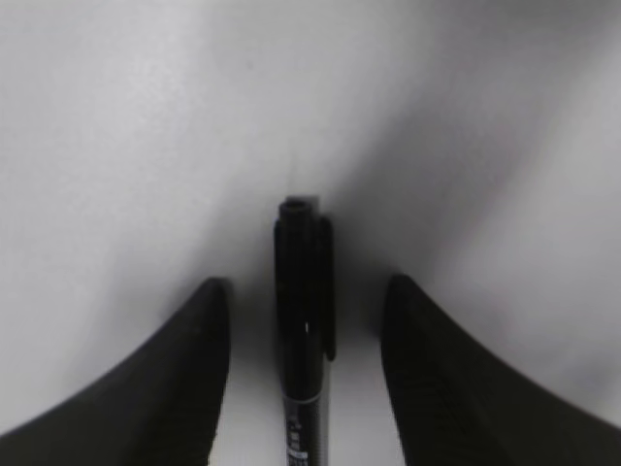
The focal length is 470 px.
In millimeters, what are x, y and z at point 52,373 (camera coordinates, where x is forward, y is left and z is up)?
(123, 67, -41)

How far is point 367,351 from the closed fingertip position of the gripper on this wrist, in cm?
1.8

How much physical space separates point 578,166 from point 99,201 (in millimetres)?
105

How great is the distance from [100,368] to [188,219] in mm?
49

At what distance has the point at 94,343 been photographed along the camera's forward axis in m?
0.120

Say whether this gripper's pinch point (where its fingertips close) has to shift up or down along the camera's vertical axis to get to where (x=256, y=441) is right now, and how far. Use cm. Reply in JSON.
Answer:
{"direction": "down", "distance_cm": 3.7}

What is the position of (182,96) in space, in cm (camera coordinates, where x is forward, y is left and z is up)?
(9.8, 2.6, 2.4)

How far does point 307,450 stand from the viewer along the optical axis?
12.4 cm

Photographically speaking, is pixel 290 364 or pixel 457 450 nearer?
pixel 457 450

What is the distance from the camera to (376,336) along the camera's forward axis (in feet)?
0.394

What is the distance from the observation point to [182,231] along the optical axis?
0.357 feet

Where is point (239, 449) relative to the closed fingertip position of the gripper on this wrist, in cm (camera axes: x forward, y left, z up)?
(1.2, 1.9, -3.9)

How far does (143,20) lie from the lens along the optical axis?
0.304 feet

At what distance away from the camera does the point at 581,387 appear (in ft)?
0.411

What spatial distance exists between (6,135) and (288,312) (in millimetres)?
71

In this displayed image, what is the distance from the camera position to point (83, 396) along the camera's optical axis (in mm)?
72

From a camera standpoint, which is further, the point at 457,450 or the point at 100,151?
the point at 100,151

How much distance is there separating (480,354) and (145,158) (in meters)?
0.077

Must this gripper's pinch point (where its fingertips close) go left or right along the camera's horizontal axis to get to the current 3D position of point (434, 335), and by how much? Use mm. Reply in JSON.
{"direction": "right", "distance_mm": 24}

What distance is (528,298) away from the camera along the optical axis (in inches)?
4.54

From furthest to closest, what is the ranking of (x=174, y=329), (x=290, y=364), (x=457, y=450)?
(x=290, y=364), (x=174, y=329), (x=457, y=450)

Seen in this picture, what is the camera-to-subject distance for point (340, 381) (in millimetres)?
125

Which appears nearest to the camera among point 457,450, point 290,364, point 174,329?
point 457,450

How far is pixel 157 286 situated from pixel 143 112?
41 millimetres

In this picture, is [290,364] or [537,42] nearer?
[537,42]

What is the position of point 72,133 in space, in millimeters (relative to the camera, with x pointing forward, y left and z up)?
(101, 50, 17)

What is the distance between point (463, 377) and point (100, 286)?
8.4cm
